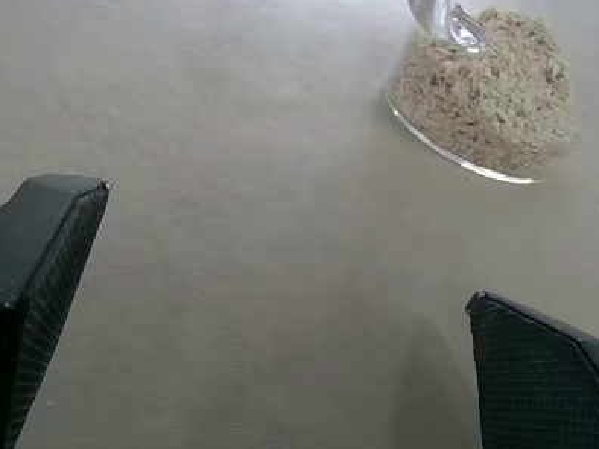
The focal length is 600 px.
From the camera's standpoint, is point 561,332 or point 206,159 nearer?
point 561,332

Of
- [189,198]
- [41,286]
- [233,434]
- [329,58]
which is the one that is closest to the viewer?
[41,286]

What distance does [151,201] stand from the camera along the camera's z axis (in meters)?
0.12

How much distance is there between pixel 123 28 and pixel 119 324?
0.10 meters

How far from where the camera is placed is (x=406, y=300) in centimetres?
12.6

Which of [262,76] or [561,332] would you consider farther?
[262,76]

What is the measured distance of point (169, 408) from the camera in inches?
3.67

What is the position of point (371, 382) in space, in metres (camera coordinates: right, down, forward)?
(0.013, 0.028, 0.108)

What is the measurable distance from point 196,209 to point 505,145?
92 millimetres

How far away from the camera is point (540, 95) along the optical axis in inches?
6.61

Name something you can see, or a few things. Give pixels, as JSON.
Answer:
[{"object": "glass mug", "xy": [487, 73]}]

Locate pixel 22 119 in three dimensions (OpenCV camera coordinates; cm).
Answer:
(-6.2, -2.4, 12.9)

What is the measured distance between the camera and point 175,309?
4.20 inches

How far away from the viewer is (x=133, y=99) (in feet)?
0.48

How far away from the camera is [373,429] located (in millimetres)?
102

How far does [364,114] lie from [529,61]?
45 millimetres

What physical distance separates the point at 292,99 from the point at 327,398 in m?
0.09

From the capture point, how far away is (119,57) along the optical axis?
0.513ft
